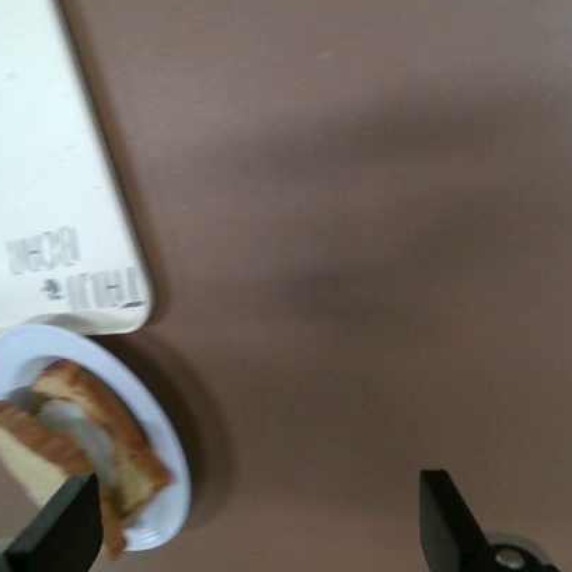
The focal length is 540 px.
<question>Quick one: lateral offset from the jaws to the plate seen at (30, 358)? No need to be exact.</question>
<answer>Left 21 centimetres.</answer>
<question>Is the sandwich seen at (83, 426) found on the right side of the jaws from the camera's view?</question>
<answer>No.</answer>
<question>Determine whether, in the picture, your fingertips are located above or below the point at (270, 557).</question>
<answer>Above.</answer>
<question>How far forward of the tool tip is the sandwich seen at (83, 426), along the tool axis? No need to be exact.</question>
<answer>Roughly 25 centimetres.</answer>
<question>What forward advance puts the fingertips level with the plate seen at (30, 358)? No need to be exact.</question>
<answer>Roughly 28 centimetres.</answer>
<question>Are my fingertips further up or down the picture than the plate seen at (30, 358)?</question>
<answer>Down.</answer>
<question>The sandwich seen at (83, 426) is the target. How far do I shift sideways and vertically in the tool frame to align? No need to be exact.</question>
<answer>Left 15 centimetres, down 8 centimetres.</answer>
